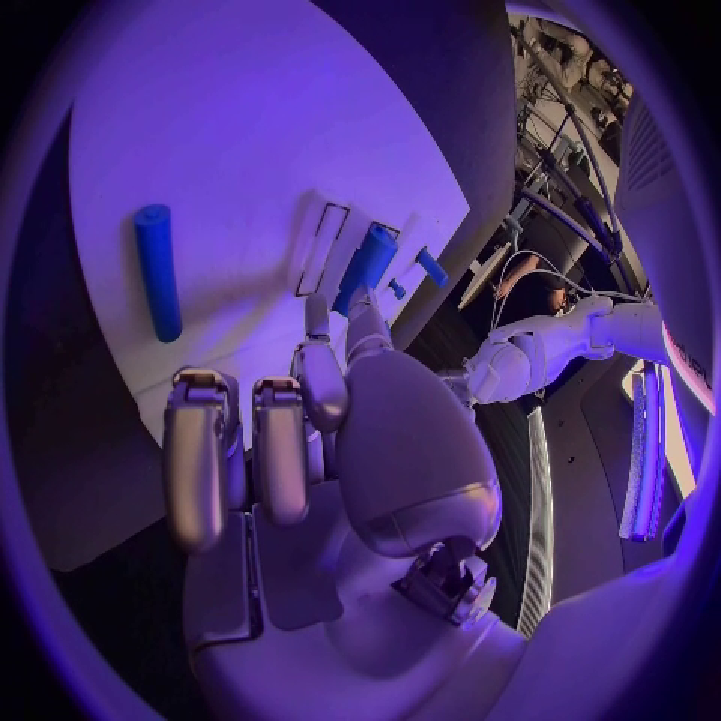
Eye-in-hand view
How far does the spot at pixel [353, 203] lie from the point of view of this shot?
120 millimeters

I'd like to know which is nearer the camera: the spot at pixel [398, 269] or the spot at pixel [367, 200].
The spot at pixel [367, 200]

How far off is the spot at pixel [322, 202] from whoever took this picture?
104 millimeters

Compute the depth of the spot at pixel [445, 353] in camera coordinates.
1757 millimeters

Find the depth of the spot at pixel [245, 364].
158 millimeters

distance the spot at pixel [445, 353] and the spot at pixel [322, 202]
1860 millimeters

